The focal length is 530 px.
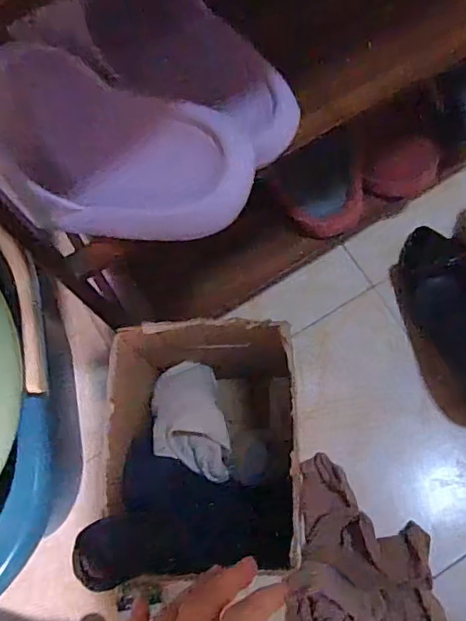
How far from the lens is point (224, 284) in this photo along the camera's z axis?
0.62 meters

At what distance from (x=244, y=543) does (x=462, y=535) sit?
0.788 feet

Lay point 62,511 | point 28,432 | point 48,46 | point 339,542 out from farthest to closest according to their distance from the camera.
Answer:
point 62,511
point 339,542
point 28,432
point 48,46

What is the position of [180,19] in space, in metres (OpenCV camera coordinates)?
(-0.034, -0.199, 0.410)

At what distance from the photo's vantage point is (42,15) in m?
0.39

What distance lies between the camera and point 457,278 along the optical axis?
56.6cm

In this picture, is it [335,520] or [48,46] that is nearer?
[48,46]

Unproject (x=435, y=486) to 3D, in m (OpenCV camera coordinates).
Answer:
(0.217, 0.190, 0.535)

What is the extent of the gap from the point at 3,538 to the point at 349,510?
314 mm

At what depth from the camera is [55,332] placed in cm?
61.8

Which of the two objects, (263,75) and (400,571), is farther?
(400,571)

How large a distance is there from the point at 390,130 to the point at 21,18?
344mm

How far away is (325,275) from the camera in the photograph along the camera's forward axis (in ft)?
2.06

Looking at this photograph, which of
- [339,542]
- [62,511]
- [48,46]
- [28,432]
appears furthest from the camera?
[62,511]

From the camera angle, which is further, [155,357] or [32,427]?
[155,357]

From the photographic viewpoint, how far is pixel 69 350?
2.059ft

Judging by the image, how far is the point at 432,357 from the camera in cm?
56.9

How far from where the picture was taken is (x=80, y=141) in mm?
413

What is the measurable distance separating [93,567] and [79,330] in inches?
12.98

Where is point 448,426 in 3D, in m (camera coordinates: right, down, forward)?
(0.236, 0.129, 0.551)

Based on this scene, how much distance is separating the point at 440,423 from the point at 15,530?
0.42 m

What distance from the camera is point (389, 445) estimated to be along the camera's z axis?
1.830 ft

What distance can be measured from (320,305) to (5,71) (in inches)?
14.66
